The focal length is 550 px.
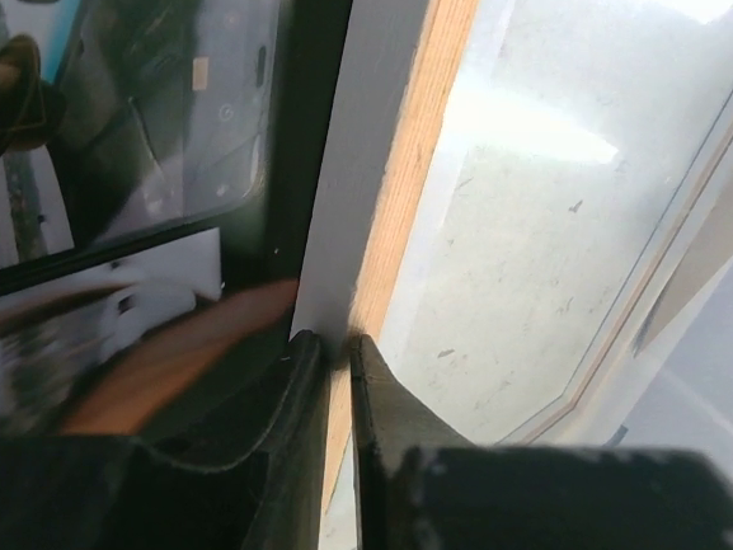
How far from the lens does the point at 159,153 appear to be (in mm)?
104

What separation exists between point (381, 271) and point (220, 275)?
47 millimetres

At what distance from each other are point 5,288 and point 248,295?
57 mm

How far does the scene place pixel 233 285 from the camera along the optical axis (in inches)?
5.36

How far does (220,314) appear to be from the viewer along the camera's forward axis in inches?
5.44

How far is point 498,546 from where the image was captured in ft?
0.097

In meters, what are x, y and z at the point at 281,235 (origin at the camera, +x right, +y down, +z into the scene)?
(-0.022, -0.010, 0.138)

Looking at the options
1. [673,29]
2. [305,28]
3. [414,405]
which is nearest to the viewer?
[414,405]

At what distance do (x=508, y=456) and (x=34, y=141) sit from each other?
0.294 ft

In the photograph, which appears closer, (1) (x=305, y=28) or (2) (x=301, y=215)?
(1) (x=305, y=28)

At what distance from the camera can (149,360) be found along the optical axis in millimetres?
129

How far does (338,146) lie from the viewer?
13.6 centimetres

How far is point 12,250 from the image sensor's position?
0.094m

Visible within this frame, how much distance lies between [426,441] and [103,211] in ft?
0.238

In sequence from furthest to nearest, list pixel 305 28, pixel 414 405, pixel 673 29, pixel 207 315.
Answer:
1. pixel 673 29
2. pixel 207 315
3. pixel 305 28
4. pixel 414 405

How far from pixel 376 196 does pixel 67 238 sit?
0.230ft

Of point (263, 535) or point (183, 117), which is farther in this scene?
point (183, 117)

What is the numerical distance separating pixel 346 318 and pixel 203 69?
75 mm

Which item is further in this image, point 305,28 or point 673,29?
point 673,29

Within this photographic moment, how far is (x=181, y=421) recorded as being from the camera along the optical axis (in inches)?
5.89

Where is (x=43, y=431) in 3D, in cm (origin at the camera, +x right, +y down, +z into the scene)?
(-7.2, 3.5, 11.9)

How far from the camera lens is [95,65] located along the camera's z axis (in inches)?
3.47

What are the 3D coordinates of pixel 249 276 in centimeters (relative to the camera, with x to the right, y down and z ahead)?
(-3.0, 0.0, 13.8)
